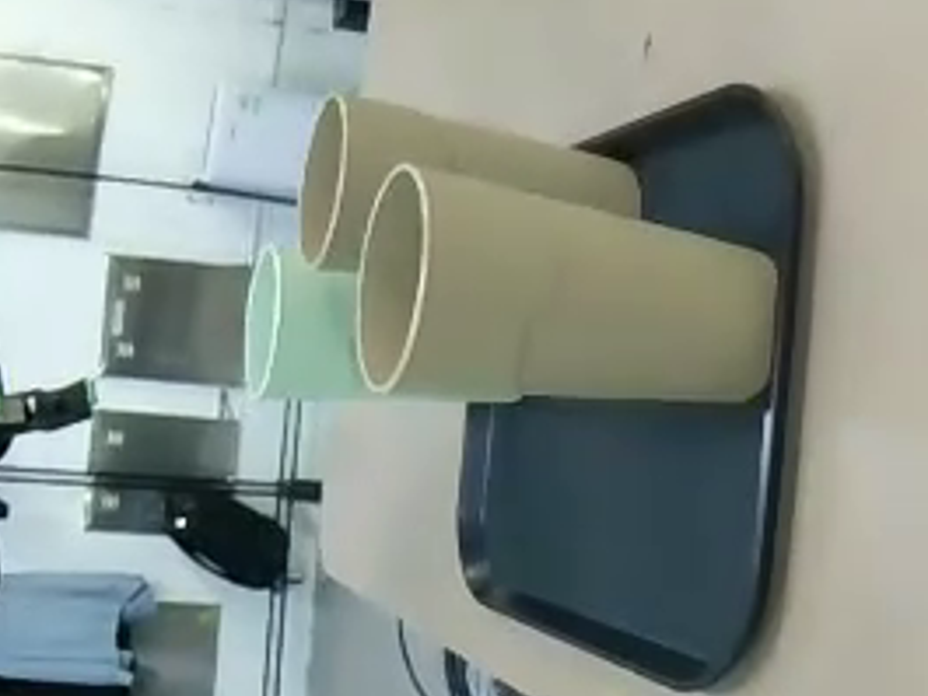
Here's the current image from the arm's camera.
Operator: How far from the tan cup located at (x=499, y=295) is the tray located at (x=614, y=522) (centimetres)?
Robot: 21.5 centimetres
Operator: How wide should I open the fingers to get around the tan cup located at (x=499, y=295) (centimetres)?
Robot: 7.0 centimetres
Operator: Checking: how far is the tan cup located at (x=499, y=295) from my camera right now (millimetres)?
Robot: 442 millimetres
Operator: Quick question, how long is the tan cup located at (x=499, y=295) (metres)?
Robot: 0.165 metres
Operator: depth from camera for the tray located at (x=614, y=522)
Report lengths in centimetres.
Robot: 63.4 centimetres
